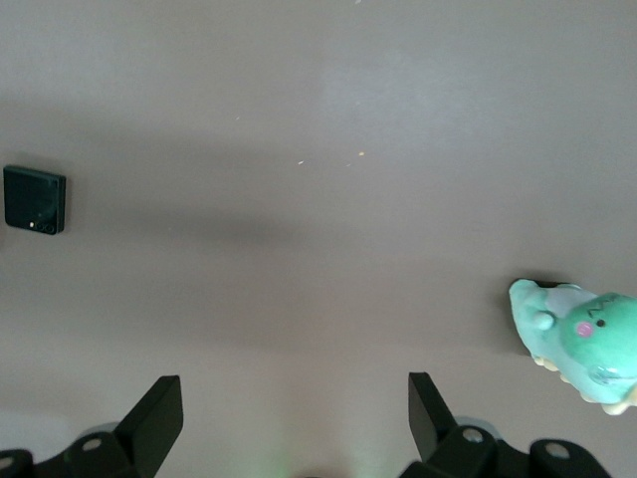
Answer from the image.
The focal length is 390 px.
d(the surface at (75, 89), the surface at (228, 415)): 52.9 centimetres
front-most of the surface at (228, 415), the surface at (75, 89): The surface at (75, 89)
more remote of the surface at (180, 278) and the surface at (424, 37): The surface at (180, 278)
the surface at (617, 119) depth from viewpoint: 49.0 centimetres
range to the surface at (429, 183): 51.7 centimetres
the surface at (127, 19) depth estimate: 46.2 centimetres
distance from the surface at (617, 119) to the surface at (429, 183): 25.0 centimetres
